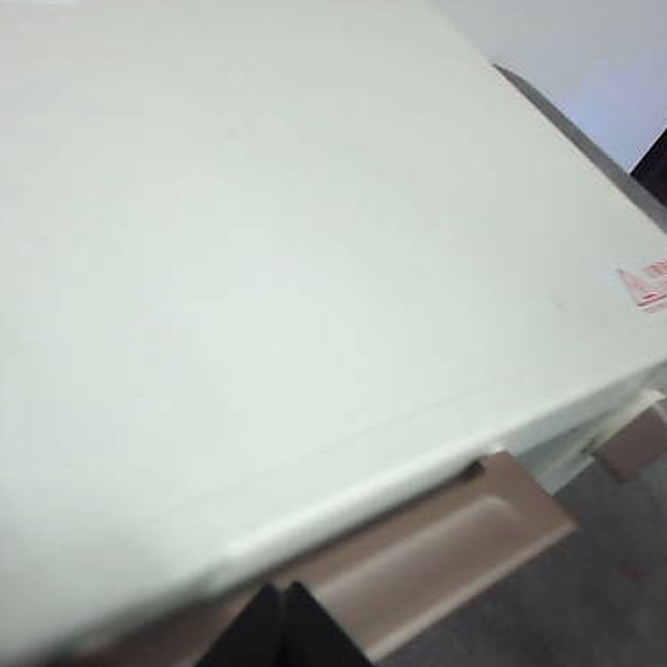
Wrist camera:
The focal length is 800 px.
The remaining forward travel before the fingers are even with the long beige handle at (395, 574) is 1.7in.
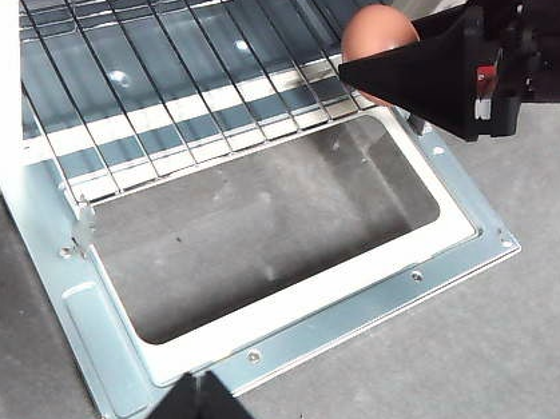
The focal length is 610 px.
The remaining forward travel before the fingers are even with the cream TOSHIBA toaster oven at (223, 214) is 11.2in.
